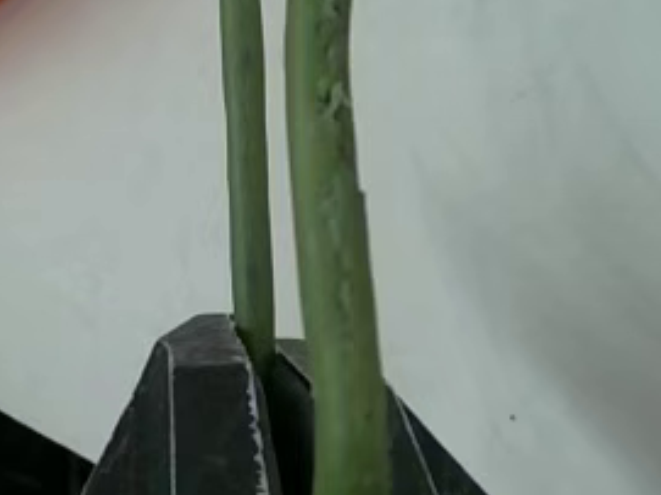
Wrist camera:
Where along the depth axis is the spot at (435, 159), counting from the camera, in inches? About 5.9in.
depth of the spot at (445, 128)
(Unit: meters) About 0.148m.
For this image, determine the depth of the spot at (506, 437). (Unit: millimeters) About 145mm.
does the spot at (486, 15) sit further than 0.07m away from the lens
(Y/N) Y.
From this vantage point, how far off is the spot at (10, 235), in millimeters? About 195mm.
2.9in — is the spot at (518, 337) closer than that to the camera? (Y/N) N.
